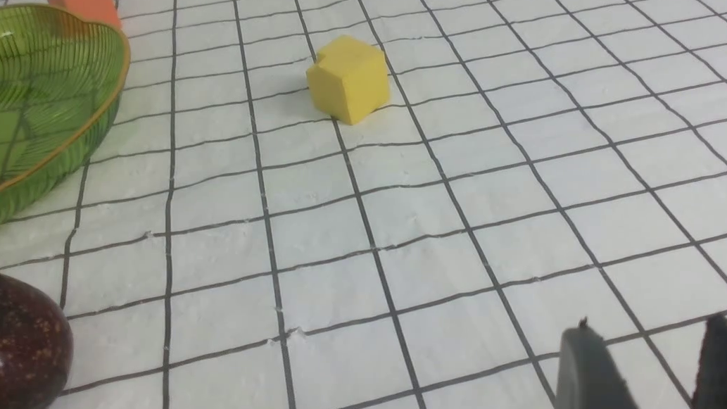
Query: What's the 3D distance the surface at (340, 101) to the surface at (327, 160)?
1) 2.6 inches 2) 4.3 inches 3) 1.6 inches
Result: 3
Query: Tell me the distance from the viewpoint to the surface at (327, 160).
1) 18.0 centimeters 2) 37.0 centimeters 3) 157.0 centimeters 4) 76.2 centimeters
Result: 2
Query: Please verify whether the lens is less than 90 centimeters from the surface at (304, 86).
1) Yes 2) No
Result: 1
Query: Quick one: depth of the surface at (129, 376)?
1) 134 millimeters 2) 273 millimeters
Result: 2
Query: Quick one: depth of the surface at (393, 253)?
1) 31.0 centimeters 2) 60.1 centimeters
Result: 1
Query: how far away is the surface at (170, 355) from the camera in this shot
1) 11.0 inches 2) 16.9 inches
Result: 1
